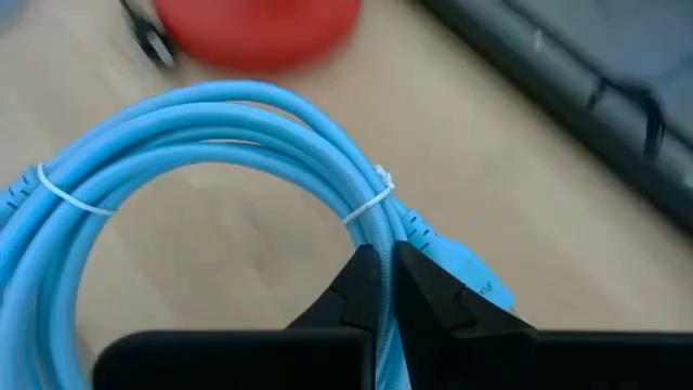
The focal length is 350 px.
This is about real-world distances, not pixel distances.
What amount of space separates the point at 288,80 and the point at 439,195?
12.6 cm

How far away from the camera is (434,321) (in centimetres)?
6.3

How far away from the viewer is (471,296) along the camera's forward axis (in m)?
0.070

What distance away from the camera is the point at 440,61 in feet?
0.828

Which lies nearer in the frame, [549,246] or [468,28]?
[549,246]

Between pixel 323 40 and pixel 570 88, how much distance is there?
0.166 metres

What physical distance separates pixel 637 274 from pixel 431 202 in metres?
0.125

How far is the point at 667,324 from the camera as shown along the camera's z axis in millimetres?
191

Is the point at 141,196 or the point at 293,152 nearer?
the point at 293,152

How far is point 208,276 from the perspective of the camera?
0.190m

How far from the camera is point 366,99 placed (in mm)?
238

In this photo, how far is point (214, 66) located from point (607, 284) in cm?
27.6

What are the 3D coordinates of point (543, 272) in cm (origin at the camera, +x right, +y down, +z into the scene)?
(11.1, 4.3, 19.9)

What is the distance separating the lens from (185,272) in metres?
0.191

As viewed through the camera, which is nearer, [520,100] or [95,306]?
[95,306]

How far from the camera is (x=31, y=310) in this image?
0.329 feet

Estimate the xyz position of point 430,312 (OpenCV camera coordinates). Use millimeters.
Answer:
(15, 21, 65)
